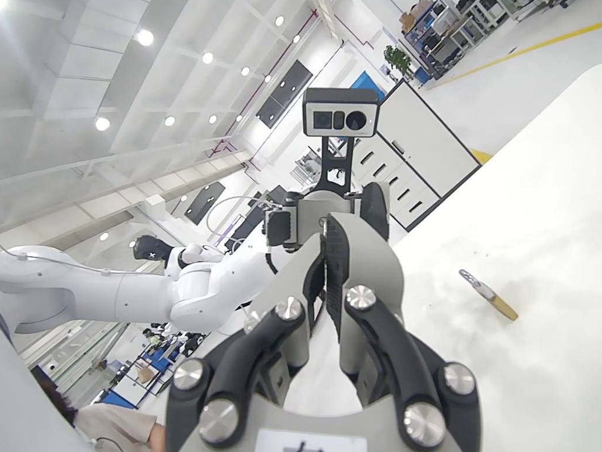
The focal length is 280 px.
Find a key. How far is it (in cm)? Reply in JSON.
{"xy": [489, 293], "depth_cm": 27.0}
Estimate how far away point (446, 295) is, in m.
0.376
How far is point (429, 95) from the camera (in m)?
5.475
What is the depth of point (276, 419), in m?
0.063
